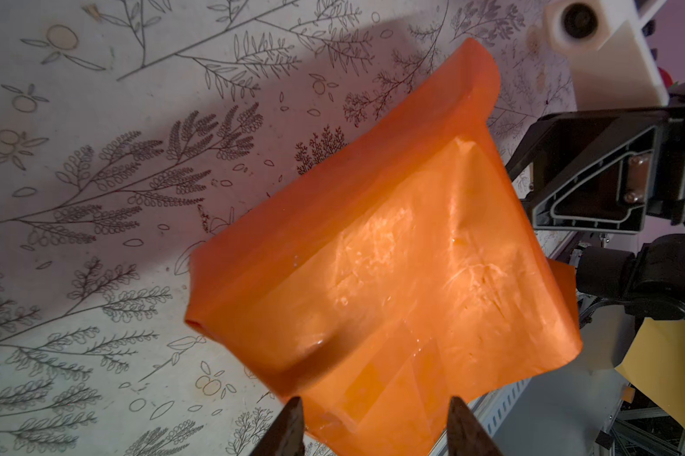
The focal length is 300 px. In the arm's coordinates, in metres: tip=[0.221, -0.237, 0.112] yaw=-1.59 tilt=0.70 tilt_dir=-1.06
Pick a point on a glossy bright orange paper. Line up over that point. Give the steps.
Glossy bright orange paper: at (379, 290)
Spot straight below the gripper: (341, 382)
Offset right in the picture: about 0.015 m
Offset up in the picture: about 0.031 m
Picture right, in the arm's axes = (cos(yaw), sin(yaw)) = (cos(-1.59), sin(-1.59)) = (-0.019, -1.000)
Picture up, in the arm's axes = (-sin(yaw), cos(yaw)) = (1.000, -0.019)
Move = offset right * picture right + offset up * picture up = 0.015 * (-0.019, -1.000) + 0.031 * (1.000, -0.019) = (0.031, -0.016) m
New position = tip + move = (0.221, -0.237) + (0.031, -0.016) = (0.252, -0.253) m
Distance to move = sqrt(0.031^2 + (-0.016)^2) = 0.035 m
Already lined up (within 0.02 m)? 0.035 >= 0.02, so no
